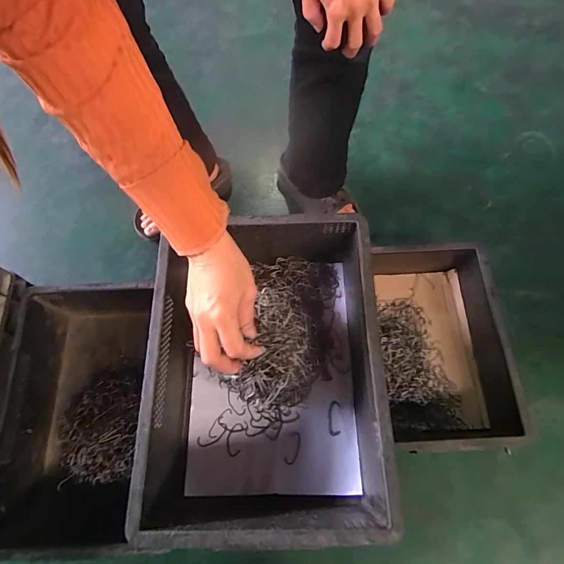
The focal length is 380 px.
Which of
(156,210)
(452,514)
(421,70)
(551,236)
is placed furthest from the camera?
(421,70)

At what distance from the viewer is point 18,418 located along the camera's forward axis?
521mm

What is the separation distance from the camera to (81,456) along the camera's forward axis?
1.787ft

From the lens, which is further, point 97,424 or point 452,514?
point 452,514

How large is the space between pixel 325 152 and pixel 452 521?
68.7 cm

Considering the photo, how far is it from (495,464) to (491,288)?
31.2 centimetres

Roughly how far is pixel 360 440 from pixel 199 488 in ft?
0.656

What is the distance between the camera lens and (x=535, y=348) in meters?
0.743

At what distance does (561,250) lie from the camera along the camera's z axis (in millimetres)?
800

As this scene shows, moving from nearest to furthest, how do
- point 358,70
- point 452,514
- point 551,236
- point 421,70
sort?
point 358,70 → point 452,514 → point 551,236 → point 421,70

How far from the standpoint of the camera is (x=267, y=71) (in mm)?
1034

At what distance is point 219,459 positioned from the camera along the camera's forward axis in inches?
18.49

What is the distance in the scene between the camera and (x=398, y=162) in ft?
2.961

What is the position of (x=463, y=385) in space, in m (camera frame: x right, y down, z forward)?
(0.337, 0.191, 0.714)

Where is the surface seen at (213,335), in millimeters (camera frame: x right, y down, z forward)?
(-66, 51, 365)

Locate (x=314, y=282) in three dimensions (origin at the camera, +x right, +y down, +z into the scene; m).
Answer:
(0.047, 0.000, 0.543)

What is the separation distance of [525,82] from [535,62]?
0.086 m

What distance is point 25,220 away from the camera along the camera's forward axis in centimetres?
86.0

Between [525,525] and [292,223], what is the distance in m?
0.648

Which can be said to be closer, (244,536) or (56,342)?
(244,536)

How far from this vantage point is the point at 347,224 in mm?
472

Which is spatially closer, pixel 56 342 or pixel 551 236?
pixel 56 342

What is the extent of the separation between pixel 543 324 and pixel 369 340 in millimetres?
553
